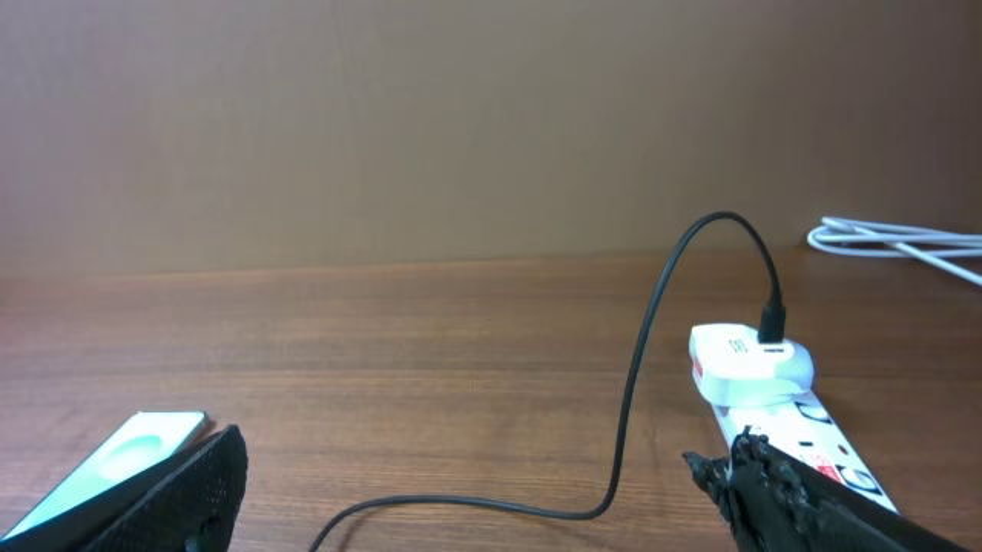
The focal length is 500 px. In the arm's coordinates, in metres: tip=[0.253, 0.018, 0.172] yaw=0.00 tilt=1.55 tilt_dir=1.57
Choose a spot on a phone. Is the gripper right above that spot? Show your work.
Phone: pixel (155, 434)
Where the gripper would land: below the picture
Offset right in the picture ≈ -0.267 m
Offset up in the picture ≈ 0.213 m
Picture right, in the arm's axes = (cos(yaw), sin(yaw)) = (cos(0.00), sin(0.00)) = (1.000, 0.000)
Picture up, in the arm's axes = (-sin(yaw), cos(yaw)) = (0.000, 1.000)
Move = offset right × picture right + offset up × picture up = -0.267 × (1.000, 0.000) + 0.213 × (0.000, 1.000) = (-0.267, 0.213) m
New position = tip + move = (0.253, 0.018) + (-0.267, 0.213) = (-0.014, 0.231) m
Distance to move = √((-0.267)² + 0.213²) = 0.342 m
Lined up (within 0.02 m)? 0.342 ≥ 0.02, so no
